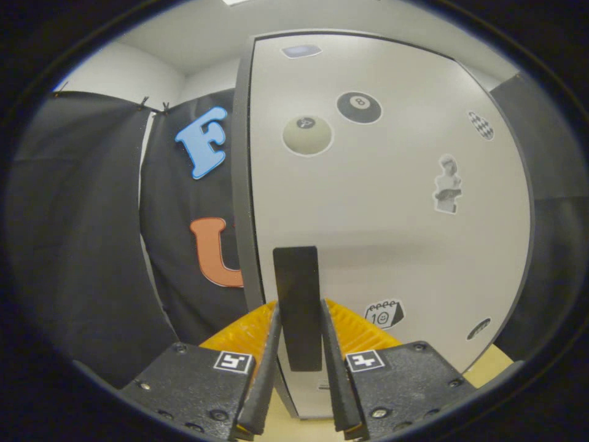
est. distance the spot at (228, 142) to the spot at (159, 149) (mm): 413
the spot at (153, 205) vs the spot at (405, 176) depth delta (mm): 612
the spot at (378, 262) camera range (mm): 155
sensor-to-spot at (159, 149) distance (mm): 794
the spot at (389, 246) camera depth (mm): 154
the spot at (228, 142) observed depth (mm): 787
